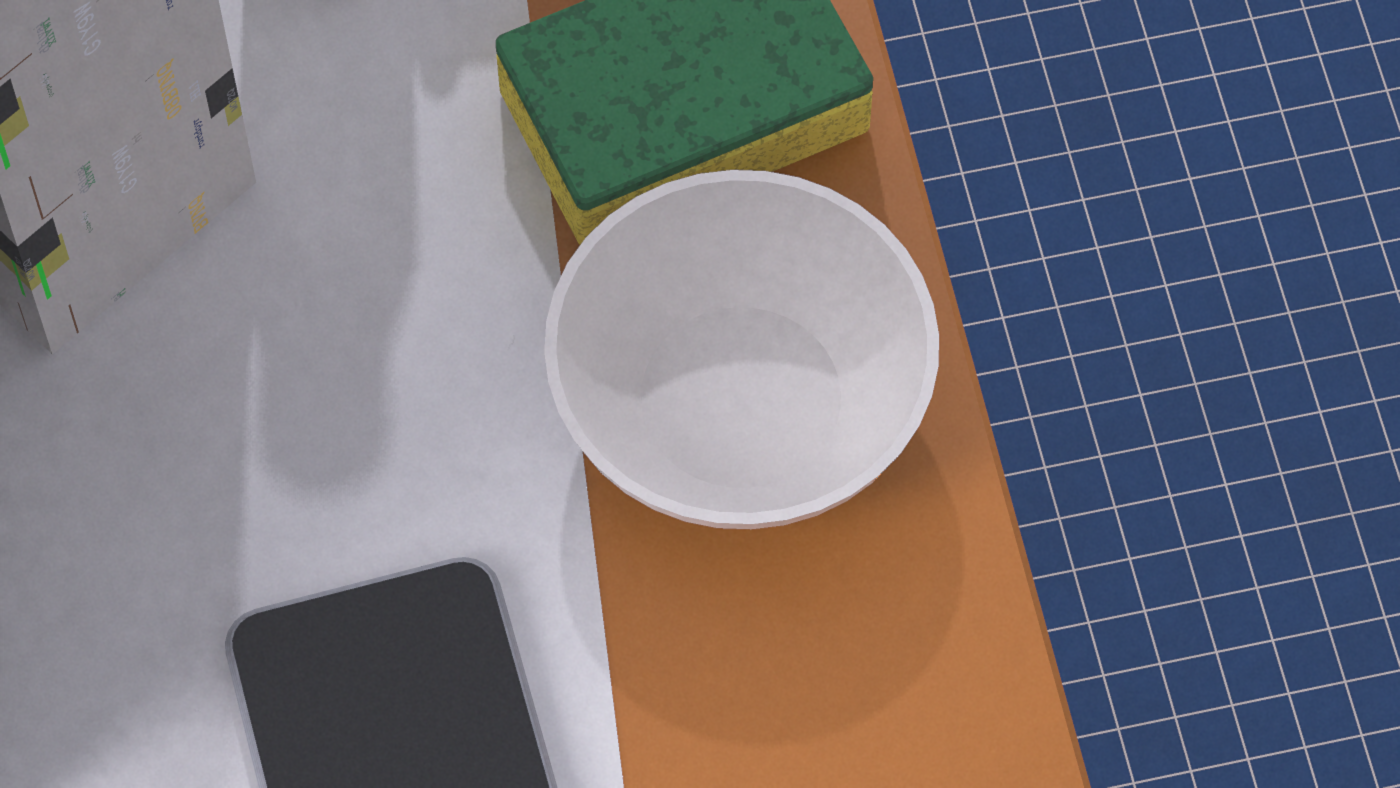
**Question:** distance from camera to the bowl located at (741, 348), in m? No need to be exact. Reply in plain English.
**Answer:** About 1.07 metres from the camera.

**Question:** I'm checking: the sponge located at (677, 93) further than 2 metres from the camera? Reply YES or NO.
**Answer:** NO.

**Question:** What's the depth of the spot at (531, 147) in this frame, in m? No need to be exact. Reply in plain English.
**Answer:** Approximately 1.09 metres.

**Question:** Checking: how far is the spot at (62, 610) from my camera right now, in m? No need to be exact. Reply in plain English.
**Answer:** 1.04 metres, roughly.

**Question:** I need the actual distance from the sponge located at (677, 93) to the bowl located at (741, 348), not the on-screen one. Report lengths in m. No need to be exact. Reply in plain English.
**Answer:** ~0.07 metres

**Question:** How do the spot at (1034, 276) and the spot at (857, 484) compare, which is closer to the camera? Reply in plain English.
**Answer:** The spot at (857, 484) is in front.

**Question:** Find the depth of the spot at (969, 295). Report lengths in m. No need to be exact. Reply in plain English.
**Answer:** Roughly 1.92 metres from the viewpoint.

